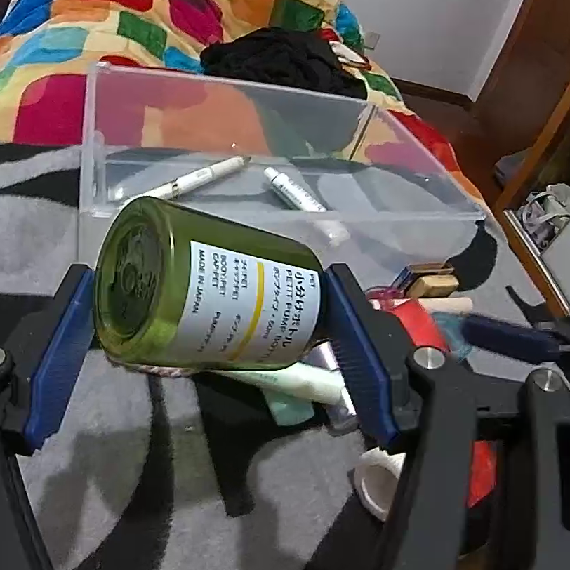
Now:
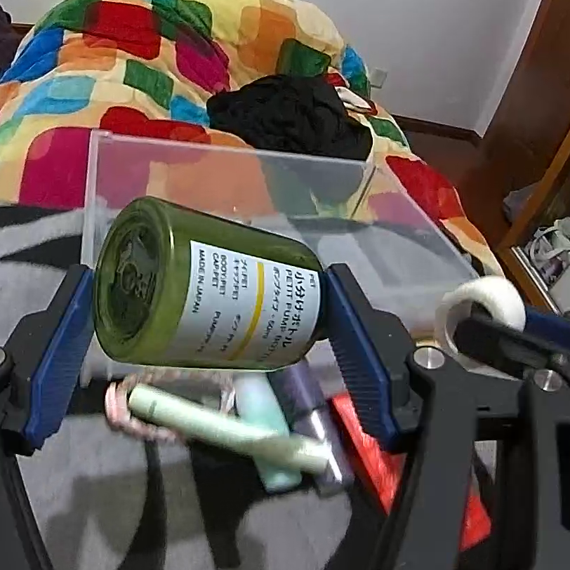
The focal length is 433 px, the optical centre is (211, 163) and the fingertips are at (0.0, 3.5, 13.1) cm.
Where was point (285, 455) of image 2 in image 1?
[295, 387]
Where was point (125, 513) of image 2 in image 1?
[127, 469]
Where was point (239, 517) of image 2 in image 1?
[249, 458]
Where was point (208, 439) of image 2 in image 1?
[214, 371]
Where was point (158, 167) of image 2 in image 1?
[153, 112]
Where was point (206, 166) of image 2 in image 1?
[202, 110]
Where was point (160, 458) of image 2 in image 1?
[164, 395]
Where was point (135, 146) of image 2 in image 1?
[134, 79]
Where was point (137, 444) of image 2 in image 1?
[139, 378]
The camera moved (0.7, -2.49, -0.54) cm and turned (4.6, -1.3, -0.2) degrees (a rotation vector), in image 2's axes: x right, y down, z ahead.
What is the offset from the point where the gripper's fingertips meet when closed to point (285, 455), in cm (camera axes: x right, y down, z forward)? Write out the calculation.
Match in image 1: (295, 387)
Lens distortion: too large to triangulate
Depth by eye ≈ 17.1 cm
Right of the camera ≈ 3.6 cm
Down from the camera ≈ 14.1 cm
From the fingertips = (right, down, depth) − fingertips = (3.6, 14.1, 17.1) − (0.0, 3.5, 13.1) = (3.6, 10.6, 4.0) cm
If I closed now, would that point be between the fingertips? no
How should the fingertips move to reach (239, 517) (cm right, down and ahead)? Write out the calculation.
Match in image 1: (249, 458)
Lens distortion: noticeable, but triangulation still works here
Corrected for the turn = (249, 458) rotated by (-4.6, 1.3, 0.2) degrees = (260, 513)
Disparity in x = 260 − 239 = 21 px
Pixels from centre = 260 − 211 = 49 px
Depth = (focal length × move right − pixels from centre × move ahead) ÷ disparity = (433 × 0.7 − 49 × (-0.54)) ÷ 21 = (303.1 − (-26.46)) ÷ 21 = 329.56 ÷ 21 = 15.7 cm
Right of the camera ≈ 1.3 cm
Down from the camera ≈ 17.2 cm
From the fingertips = (right, down, depth) − fingertips = (1.3, 17.2, 15.7) − (0.0, 3.5, 13.1) = (1.3, 13.7, 2.6) cm
If I closed now, would that point be between the fingertips? no
